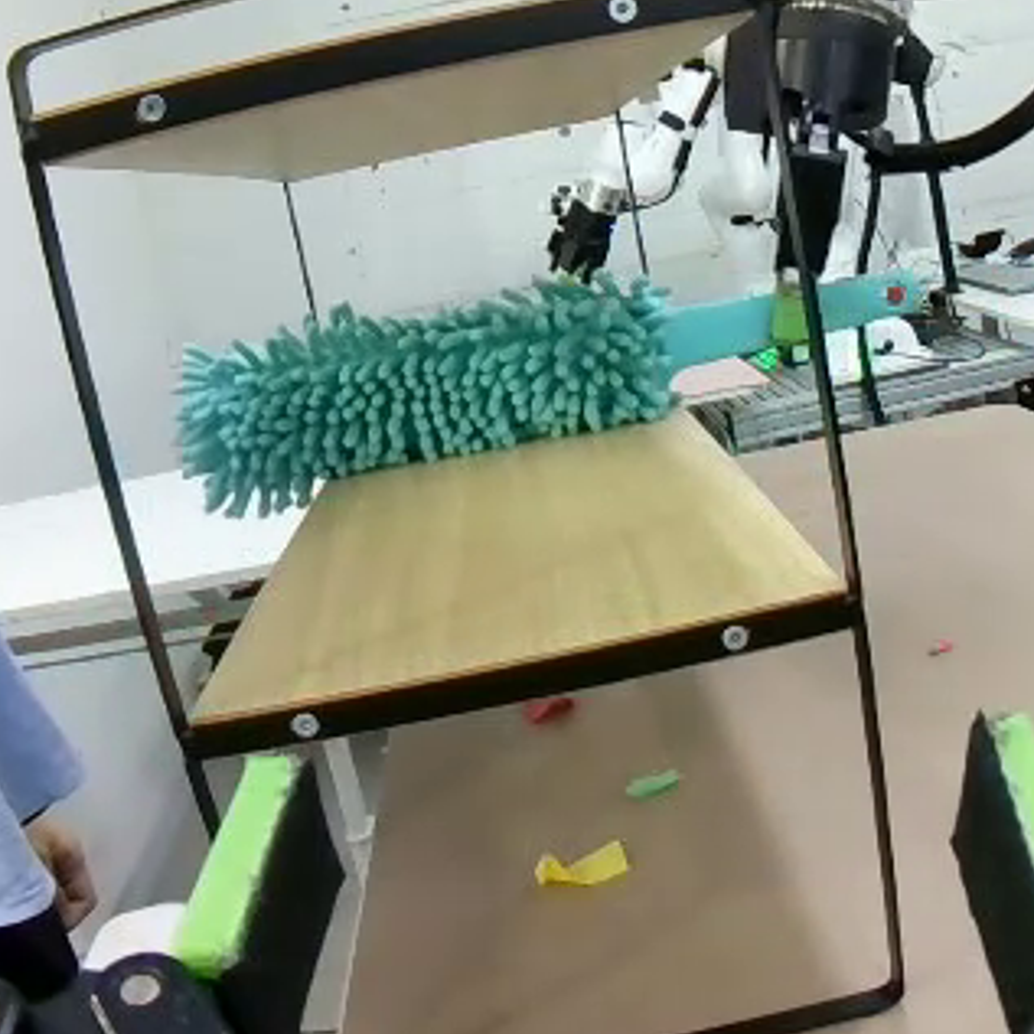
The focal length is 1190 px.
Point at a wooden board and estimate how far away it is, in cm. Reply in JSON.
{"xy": [559, 552], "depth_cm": 42.2}
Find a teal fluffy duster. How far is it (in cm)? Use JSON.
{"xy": [363, 393], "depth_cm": 61.9}
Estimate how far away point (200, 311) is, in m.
3.531
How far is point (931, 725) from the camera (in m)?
0.556
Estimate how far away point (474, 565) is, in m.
0.424
